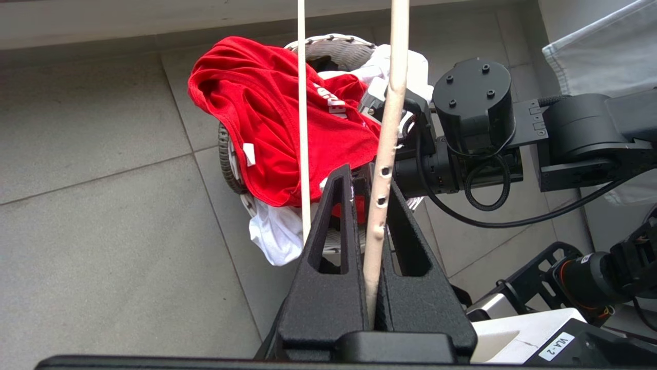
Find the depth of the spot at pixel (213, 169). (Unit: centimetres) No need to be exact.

79

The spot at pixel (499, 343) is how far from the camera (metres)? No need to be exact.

0.38

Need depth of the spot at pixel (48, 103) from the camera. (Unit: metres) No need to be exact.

0.66

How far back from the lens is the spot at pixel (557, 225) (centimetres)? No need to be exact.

138

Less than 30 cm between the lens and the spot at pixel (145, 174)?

No.

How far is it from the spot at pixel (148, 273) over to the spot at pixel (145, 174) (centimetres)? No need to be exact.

22

